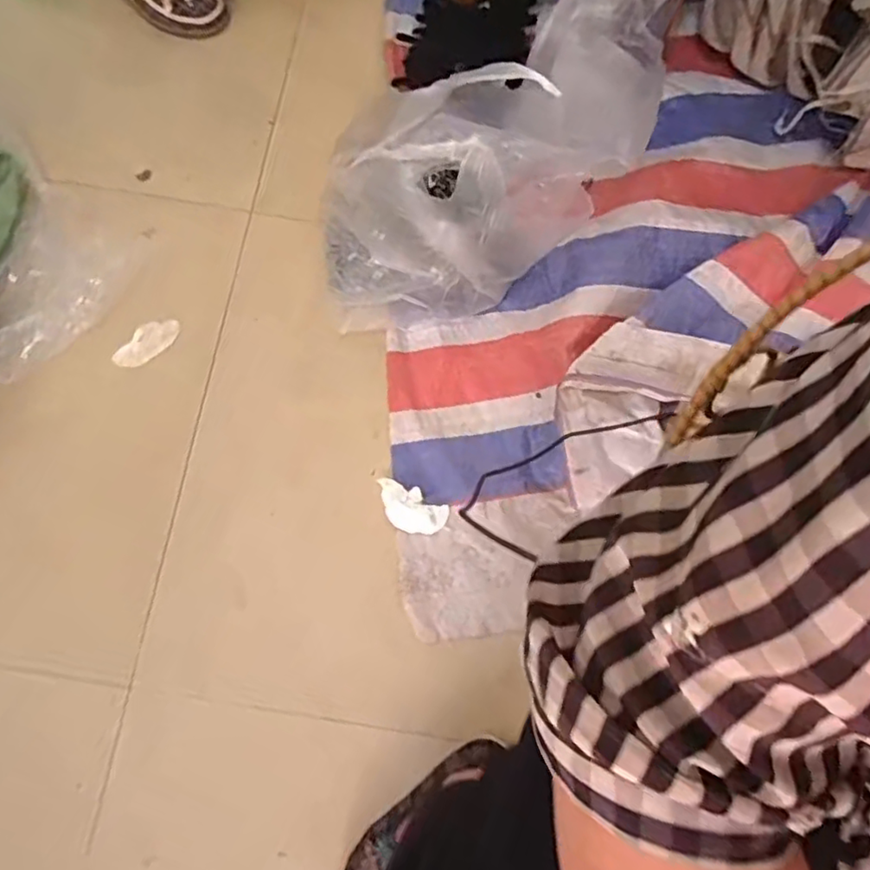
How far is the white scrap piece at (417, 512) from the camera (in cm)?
72.0
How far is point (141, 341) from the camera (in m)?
0.759
